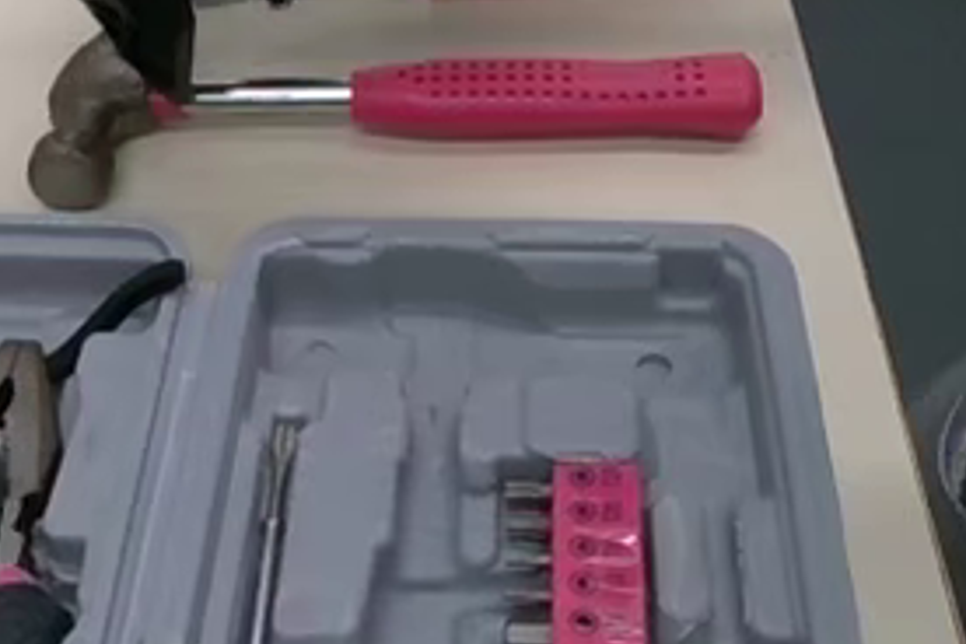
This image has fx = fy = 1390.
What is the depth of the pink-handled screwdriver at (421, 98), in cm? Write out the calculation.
Physical size ≈ 14.4 cm
Opposite edges: (194, 98), (761, 98)
Size in the image = 761 - 194 = 567 px
Distance = focal length · physical size / size in the image = 1390 · 14.4 / 567 = 35.3 cm
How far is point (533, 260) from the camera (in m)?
0.292
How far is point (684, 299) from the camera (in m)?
0.294
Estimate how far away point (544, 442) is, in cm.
25.9
